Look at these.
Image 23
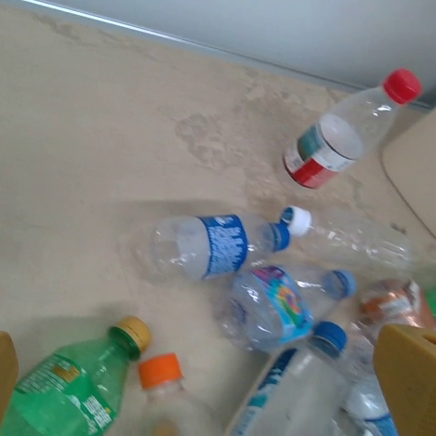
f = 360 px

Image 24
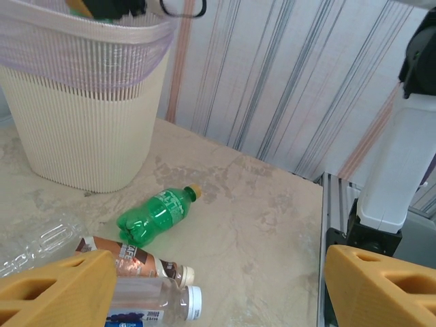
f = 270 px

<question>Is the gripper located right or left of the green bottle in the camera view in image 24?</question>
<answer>Right.</answer>
